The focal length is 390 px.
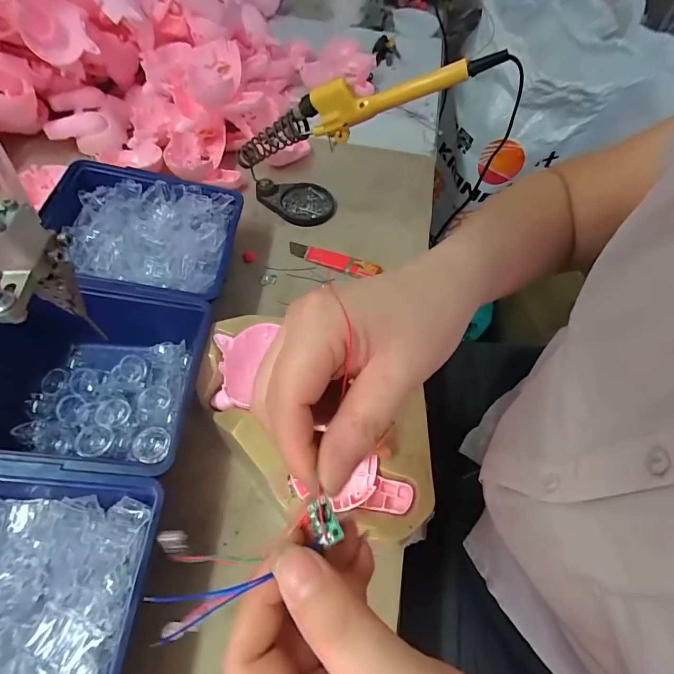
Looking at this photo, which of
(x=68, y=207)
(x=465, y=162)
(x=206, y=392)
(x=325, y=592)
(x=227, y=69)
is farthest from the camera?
(x=465, y=162)

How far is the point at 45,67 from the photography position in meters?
0.478

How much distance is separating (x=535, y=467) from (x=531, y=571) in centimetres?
6.2

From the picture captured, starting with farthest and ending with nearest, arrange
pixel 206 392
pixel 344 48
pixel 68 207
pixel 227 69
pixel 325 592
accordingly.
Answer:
pixel 344 48, pixel 227 69, pixel 68 207, pixel 206 392, pixel 325 592

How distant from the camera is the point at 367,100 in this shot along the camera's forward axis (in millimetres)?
364

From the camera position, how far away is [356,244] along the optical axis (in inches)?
18.56

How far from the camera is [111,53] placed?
1.757 feet

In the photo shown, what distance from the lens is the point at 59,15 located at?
44.0 centimetres

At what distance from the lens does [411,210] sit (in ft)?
1.652

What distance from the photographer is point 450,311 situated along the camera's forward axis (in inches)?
6.91

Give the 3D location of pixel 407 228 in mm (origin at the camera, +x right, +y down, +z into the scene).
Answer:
(88, -134, 488)

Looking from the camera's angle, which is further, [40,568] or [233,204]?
[233,204]

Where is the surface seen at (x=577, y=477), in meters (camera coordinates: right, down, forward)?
(0.138, 0.080, 0.225)

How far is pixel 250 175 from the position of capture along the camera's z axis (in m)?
0.485

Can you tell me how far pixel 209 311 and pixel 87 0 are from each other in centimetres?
42.6

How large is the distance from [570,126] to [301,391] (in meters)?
0.761

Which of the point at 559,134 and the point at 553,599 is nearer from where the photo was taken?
the point at 553,599

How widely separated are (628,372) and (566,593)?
13.0cm

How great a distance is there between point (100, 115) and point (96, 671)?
570 mm

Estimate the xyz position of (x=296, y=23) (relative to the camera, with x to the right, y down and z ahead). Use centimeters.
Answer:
(-8.3, -64.6, 80.9)

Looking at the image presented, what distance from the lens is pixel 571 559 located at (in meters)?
0.222

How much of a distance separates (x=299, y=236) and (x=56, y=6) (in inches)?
14.39

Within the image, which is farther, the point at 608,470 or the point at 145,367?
the point at 145,367
